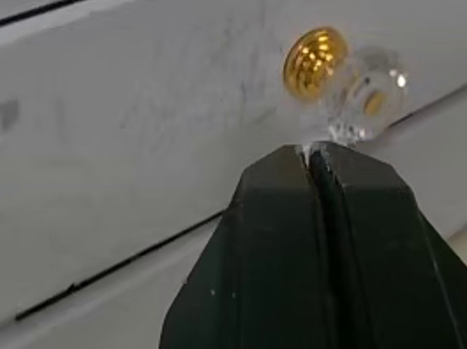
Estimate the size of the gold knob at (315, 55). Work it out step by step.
Physical span ≈ 1.4 cm
Opposite edges: (292, 93), (333, 28)
Span in the image = √((333 − 292)² + (93 − 28)²) = 77 px
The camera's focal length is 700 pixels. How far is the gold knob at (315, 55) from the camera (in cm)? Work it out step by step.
Depth = focal length × physical span ÷ span in the image = 700 × 1.4 ÷ 77 = 12.7 cm
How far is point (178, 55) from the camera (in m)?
0.113
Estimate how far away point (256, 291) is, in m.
0.064
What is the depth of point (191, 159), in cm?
12.4
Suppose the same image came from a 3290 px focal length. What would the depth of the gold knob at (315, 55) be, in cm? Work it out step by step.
Depth = focal length × physical span ÷ span in the image = 3290 × 1.4 ÷ 77 = 59.8 cm
